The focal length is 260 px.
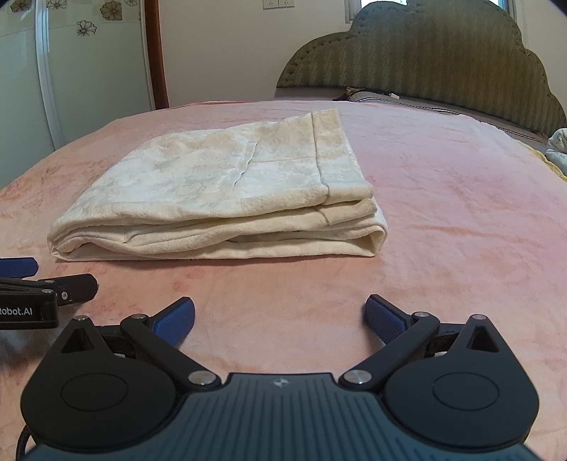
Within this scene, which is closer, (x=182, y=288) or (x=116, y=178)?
(x=182, y=288)

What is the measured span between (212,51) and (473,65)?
4.782ft

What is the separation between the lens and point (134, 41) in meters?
1.00

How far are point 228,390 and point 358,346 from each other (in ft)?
0.28

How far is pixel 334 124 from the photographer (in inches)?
10.44

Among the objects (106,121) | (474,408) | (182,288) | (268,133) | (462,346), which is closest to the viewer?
(474,408)

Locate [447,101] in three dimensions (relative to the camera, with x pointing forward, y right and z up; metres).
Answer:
(1.104, 0.895, 0.761)

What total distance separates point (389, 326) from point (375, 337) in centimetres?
2.6

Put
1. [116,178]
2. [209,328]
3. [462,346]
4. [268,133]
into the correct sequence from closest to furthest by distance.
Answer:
[462,346] < [209,328] < [116,178] < [268,133]

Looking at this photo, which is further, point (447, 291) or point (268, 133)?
point (268, 133)

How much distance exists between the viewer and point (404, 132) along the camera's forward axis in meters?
0.41

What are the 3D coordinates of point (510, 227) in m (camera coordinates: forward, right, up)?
(0.185, 0.216, 0.012)

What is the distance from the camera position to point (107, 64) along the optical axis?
88.1cm

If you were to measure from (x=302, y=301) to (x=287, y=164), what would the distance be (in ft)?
0.45

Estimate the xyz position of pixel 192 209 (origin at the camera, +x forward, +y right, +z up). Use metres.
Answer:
(0.156, -0.056, 0.019)

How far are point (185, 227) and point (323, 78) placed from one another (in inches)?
52.32

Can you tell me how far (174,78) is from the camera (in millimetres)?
1287

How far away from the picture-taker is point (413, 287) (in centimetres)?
14.7

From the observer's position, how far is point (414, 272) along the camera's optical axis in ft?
0.51

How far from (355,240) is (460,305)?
8.2 cm

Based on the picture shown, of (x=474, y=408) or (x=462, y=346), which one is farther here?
(x=462, y=346)

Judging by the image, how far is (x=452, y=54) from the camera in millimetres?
925

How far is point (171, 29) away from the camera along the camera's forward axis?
1.09 metres
